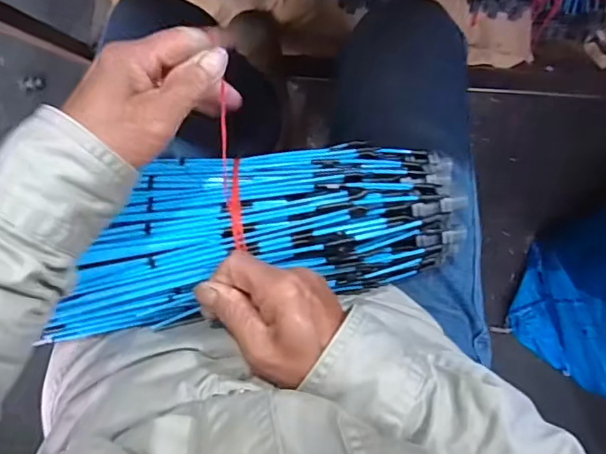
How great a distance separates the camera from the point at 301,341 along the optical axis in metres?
0.30

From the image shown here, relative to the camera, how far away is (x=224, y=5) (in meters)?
0.78

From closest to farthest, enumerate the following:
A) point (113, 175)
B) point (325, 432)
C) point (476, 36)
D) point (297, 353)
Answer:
1. point (325, 432)
2. point (113, 175)
3. point (297, 353)
4. point (476, 36)

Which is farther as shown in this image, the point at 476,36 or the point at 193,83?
the point at 476,36

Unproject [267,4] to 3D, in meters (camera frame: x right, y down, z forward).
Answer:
(-0.052, -0.327, 0.792)

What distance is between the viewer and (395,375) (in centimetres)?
30.2

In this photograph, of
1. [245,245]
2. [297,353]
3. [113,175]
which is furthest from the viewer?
[245,245]

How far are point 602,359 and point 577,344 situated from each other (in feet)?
0.14

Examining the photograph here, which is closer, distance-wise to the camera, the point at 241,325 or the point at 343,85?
the point at 241,325

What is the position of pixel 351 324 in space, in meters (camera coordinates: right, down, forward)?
(0.028, 0.057, 0.316)

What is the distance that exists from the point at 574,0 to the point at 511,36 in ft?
0.32

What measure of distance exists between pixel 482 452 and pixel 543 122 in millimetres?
779

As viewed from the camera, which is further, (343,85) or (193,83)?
(343,85)

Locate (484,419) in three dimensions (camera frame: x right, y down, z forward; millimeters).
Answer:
(99, 105, 294)

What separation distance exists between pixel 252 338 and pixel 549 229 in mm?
800

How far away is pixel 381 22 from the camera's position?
1.538ft

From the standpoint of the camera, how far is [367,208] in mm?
341

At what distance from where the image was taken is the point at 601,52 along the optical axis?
796mm

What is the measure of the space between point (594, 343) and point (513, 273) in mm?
171

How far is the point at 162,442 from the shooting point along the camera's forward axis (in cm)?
26.6

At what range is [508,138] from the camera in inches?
37.49

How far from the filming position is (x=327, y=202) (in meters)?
0.34

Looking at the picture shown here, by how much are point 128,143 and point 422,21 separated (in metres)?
0.30
